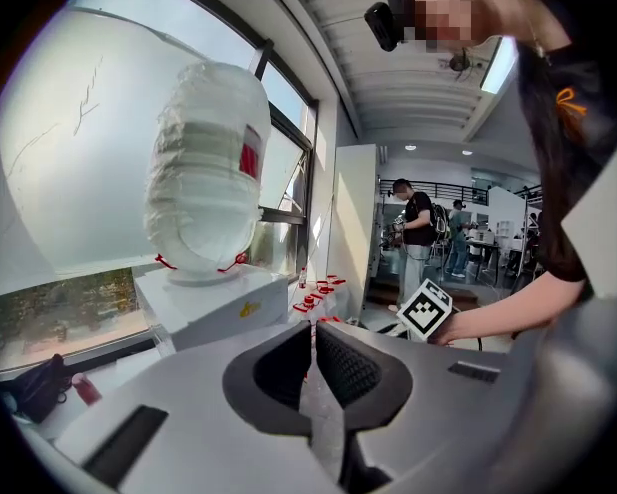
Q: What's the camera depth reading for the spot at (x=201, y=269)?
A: ~25.4cm
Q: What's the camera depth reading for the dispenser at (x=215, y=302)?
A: ~22.0cm
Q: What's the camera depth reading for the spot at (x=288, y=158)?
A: ~131.6cm
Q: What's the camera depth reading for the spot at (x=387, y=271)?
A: ~252.4cm
